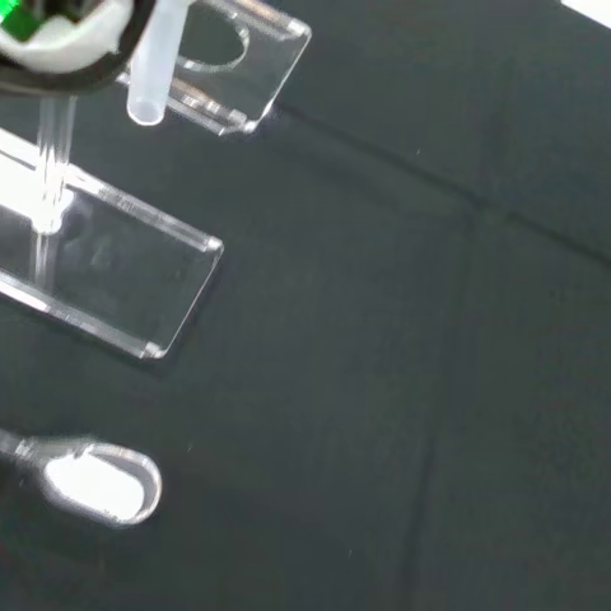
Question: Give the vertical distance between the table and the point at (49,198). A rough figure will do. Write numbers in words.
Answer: thirty-one millimetres

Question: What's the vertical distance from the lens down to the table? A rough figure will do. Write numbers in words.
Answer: four hundred one millimetres

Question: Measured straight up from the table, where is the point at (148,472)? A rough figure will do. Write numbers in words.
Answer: eighteen millimetres

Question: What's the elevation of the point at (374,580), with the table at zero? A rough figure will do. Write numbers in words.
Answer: zero millimetres

